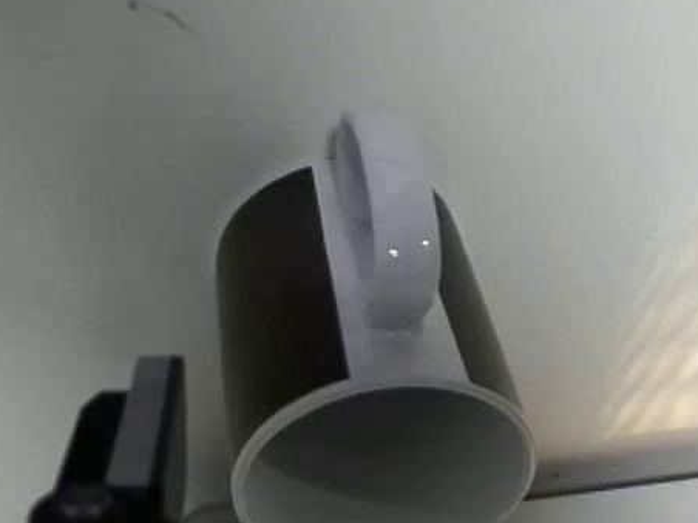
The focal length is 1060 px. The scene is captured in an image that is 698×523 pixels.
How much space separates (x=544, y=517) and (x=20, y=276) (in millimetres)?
248

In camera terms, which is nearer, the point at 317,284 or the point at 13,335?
the point at 317,284

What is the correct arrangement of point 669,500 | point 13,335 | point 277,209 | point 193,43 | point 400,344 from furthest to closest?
point 669,500 → point 13,335 → point 277,209 → point 193,43 → point 400,344

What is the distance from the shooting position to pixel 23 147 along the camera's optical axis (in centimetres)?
32.7

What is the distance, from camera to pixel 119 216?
0.351 meters

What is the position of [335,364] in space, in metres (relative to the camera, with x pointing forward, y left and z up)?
(0.281, 0.004, -0.027)

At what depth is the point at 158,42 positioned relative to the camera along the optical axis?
0.311 m

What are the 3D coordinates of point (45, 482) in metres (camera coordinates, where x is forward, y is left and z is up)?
(0.438, 0.129, -0.094)

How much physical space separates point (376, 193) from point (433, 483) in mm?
106

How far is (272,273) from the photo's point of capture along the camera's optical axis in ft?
1.050

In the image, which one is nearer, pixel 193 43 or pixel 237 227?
pixel 193 43

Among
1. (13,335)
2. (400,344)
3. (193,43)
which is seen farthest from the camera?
(13,335)

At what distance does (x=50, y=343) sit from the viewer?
38.5 centimetres

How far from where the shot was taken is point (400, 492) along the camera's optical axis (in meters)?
0.336

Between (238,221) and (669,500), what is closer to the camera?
(238,221)

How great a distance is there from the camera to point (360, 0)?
31.2cm

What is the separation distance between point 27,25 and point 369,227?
11.5 centimetres

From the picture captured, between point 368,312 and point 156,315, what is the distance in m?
0.127

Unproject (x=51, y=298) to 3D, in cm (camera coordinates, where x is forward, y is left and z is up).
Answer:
(37.1, 10.7, -1.3)

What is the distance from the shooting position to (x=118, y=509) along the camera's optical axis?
11.3 cm

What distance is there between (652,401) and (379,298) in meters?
0.224

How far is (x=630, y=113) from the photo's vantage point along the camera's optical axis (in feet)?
1.164

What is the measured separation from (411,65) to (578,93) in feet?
0.186
